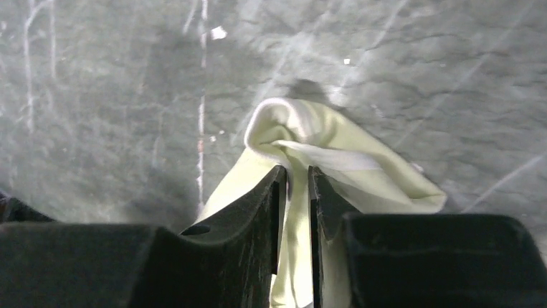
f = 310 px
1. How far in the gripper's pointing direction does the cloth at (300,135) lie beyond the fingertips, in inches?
Around 0.5 in to go.
